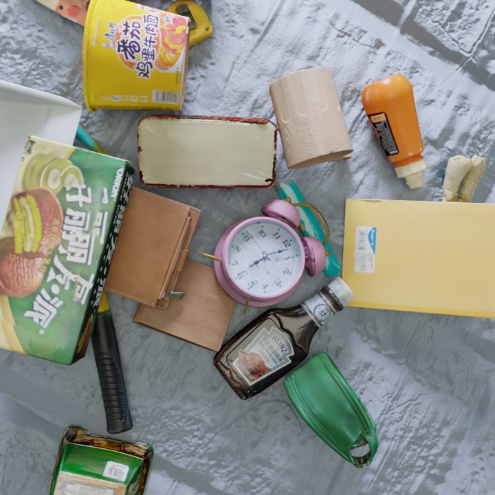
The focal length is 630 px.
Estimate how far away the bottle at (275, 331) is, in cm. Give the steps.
Edges: (225, 379), (350, 287)
True size parallel to the image plane: about 19.8 cm
Apparent size = sqrt((350 - 225)^2 + (379 - 287)^2) = 155 px
Depth = focal length * true size / apparent size = 630 * 19.8 / 155 = 80.5 cm
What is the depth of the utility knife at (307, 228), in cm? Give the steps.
Edges: (283, 179), (339, 274)
True size parallel to the image plane: about 14.6 cm
Apparent size = sqrt((339 - 283)^2 + (274 - 179)^2) = 110 px
Depth = focal length * true size / apparent size = 630 * 14.6 / 110 = 83.6 cm
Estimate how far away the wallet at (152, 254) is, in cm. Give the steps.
Edges: (168, 198), (137, 302)
True size parallel to the image plane: about 13.1 cm
Apparent size = sqrt((168 - 137)^2 + (302 - 198)^2) = 109 px
Depth = focal length * true size / apparent size = 630 * 13.1 / 109 = 75.7 cm
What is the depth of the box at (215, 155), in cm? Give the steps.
Edges: (137, 149), (276, 154)
True size parallel to the image plane: about 17.1 cm
Apparent size = sqrt((276 - 137)^2 + (154 - 149)^2) = 139 px
Depth = focal length * true size / apparent size = 630 * 17.1 / 139 = 77.5 cm
